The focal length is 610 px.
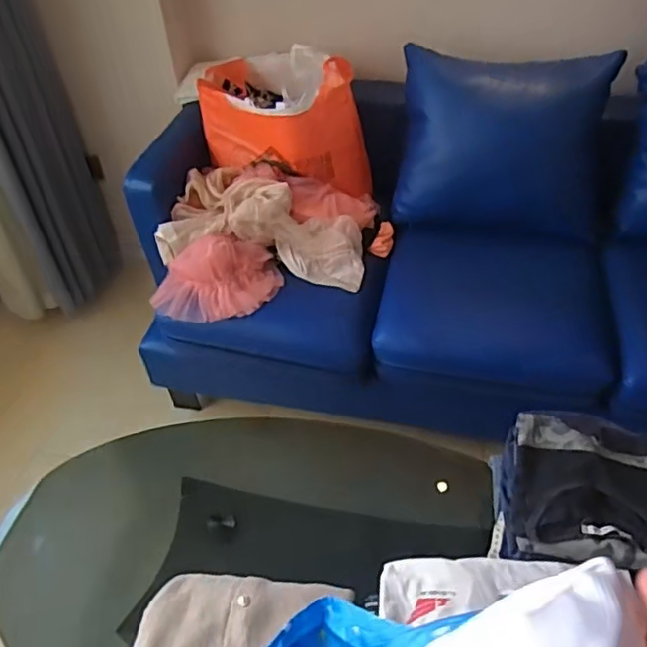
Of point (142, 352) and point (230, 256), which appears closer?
point (230, 256)

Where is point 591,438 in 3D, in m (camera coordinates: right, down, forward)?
(0.378, 0.163, 0.861)

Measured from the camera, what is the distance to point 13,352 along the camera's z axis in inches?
85.30

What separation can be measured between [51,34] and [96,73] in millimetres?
161

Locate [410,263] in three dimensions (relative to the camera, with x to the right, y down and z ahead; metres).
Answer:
(0.208, -0.144, 1.464)

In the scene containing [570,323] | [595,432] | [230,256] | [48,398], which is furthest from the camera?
[48,398]

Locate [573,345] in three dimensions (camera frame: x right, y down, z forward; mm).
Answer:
(527, 47, 1284)

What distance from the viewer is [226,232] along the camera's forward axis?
1468 millimetres

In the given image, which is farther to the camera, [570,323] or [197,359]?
[197,359]

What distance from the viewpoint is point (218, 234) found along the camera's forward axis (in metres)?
1.456

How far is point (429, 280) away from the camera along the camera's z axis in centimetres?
134.5

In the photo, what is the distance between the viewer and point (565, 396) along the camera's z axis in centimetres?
128.6

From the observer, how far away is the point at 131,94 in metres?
1.961

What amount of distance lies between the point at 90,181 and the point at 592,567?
6.689ft

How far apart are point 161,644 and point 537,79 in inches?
54.02

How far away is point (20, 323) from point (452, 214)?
1.585 m

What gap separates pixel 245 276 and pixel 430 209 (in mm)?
507

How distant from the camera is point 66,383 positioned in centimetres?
223.9

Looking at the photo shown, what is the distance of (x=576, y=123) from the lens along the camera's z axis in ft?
4.605

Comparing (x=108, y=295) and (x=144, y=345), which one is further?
(x=108, y=295)

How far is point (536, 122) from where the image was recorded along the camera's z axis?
1.421 m

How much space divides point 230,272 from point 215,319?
0.117 m

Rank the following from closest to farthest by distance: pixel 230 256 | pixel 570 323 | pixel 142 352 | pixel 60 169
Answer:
pixel 570 323 < pixel 230 256 < pixel 142 352 < pixel 60 169
